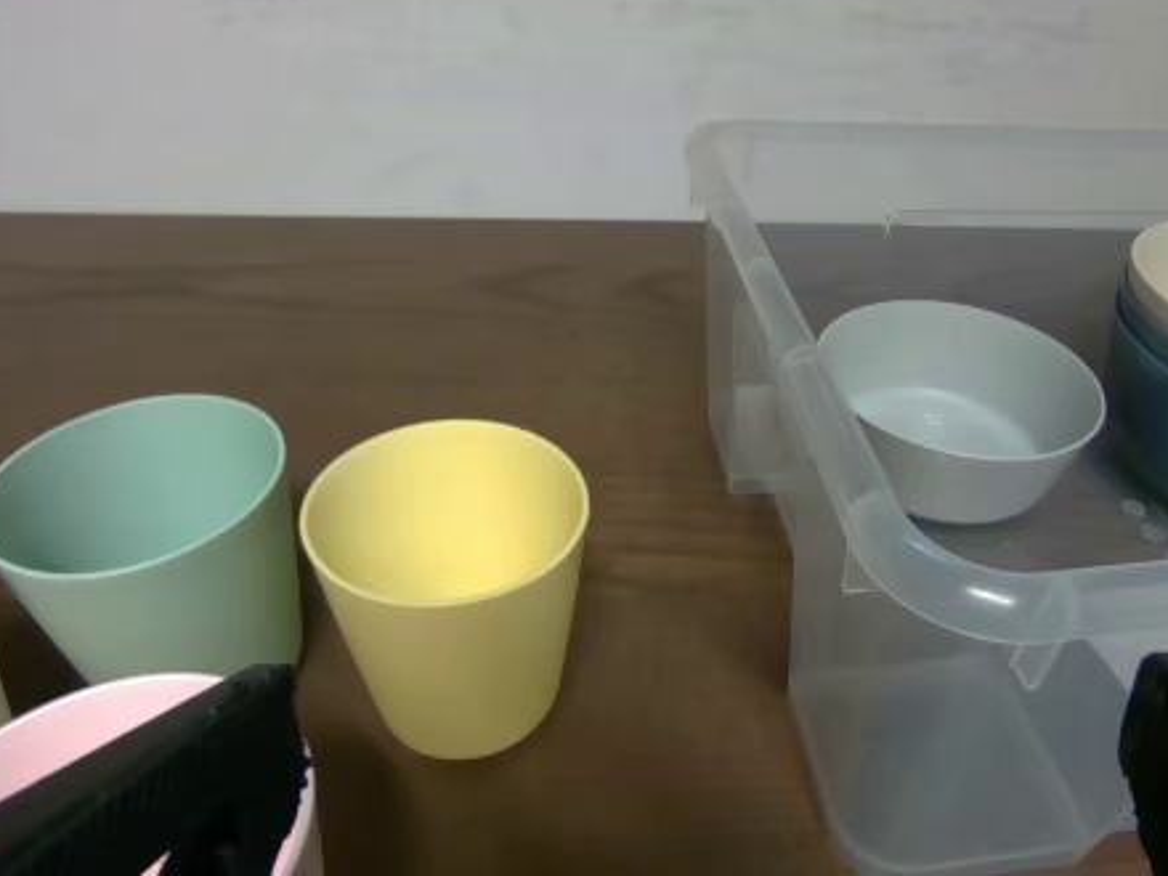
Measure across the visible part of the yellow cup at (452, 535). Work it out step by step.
Real size ~ 9.9 cm
Opposite edges: (405, 429), (538, 724)
Apparent size = sqrt((538 - 405)**2 + (724 - 429)**2) = 324 px
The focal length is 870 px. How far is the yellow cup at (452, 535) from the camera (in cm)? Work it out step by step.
Depth = focal length * real size / apparent size = 870 * 9.9 / 324 = 26.6 cm
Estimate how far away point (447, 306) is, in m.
0.491
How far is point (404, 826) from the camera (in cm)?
24.5
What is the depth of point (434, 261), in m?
0.537
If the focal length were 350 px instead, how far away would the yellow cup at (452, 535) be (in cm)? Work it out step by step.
Depth = focal length * real size / apparent size = 350 * 9.9 / 324 = 10.7 cm
